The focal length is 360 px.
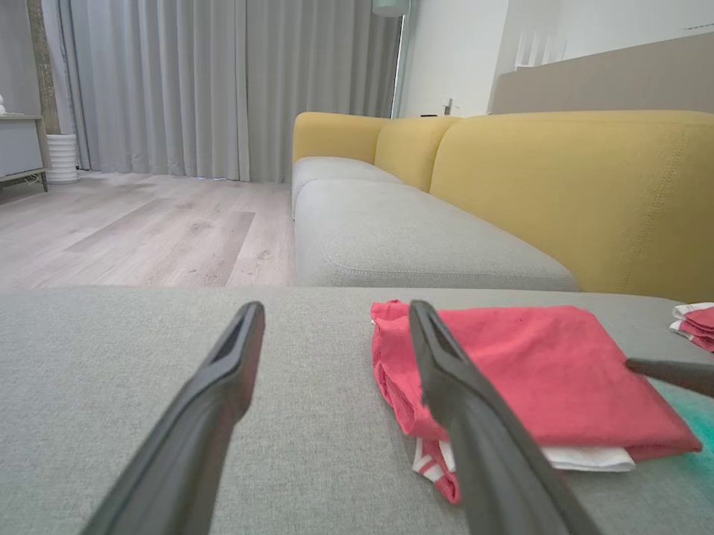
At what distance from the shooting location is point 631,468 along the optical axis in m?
0.228

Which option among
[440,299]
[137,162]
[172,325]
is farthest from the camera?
[137,162]

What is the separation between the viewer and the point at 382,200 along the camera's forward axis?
1136mm

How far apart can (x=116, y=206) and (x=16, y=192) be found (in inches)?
31.55

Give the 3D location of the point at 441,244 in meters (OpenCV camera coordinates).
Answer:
(0.178, -0.049, 0.786)

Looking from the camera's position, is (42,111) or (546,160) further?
(42,111)

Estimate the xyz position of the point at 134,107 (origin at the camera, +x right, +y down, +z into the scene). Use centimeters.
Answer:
(-200.9, -145.8, 317.6)

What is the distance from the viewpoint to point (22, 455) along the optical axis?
7.31 inches

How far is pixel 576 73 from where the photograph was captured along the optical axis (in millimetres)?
1326

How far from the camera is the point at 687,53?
0.941 metres

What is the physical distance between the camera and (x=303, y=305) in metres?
0.406

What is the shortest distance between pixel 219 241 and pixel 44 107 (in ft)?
6.802

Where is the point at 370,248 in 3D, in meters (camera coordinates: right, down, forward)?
(0.025, -0.037, 0.729)

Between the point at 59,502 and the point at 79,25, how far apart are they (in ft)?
13.558

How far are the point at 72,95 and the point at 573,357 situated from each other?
163.52 inches

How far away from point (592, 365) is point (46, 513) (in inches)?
14.03

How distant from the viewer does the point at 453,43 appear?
230.2 cm

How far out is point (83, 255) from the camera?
140.9 cm

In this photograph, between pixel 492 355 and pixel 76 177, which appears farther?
pixel 76 177

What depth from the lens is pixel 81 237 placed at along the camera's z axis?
1601mm

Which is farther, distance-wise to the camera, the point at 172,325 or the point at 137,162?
the point at 137,162

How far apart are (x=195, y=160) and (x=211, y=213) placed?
1517 mm

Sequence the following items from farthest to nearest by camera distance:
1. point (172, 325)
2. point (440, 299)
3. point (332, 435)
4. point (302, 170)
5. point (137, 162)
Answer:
point (137, 162)
point (302, 170)
point (440, 299)
point (172, 325)
point (332, 435)
